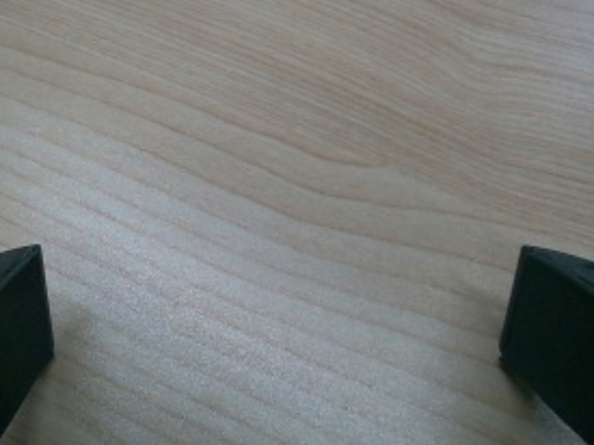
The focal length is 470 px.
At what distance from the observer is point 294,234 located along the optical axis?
11.3 cm

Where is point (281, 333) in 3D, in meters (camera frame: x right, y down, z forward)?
(-0.004, 0.024, 0.102)

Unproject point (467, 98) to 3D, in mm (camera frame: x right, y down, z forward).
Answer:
(46, -34, 135)

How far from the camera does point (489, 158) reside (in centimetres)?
12.7

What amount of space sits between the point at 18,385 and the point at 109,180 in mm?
58

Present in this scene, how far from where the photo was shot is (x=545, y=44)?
0.481 ft

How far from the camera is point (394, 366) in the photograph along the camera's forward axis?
4.02 inches

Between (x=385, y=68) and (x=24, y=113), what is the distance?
0.332 ft

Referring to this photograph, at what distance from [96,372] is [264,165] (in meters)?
0.06

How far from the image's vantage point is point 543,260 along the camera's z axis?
8.0 cm

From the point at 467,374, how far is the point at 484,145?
0.194ft

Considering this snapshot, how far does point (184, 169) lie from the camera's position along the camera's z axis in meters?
0.12

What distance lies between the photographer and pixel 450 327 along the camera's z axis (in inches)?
4.21

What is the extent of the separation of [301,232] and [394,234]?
0.072ft

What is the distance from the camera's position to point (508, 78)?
140 mm

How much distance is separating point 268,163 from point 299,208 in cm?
1.5

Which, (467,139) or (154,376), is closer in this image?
(154,376)

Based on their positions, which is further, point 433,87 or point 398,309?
point 433,87

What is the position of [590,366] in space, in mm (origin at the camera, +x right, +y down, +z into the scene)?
(41, 21, 73)

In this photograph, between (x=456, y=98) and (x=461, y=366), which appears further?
(x=456, y=98)

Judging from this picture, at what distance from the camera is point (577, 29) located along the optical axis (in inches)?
5.91
